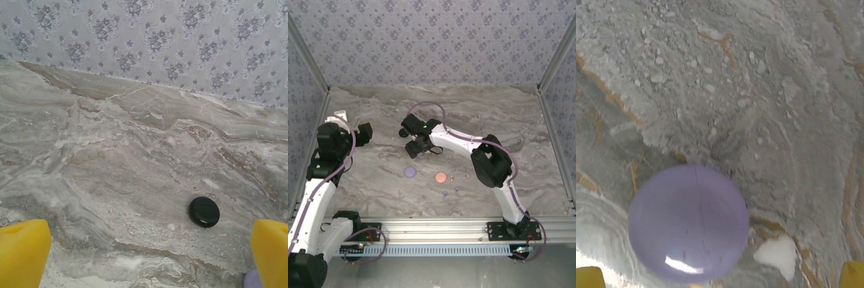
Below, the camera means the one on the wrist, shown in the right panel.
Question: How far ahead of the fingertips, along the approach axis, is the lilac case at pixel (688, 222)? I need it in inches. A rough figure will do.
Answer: 1 in.

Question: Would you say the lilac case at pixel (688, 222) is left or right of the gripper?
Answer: Left.

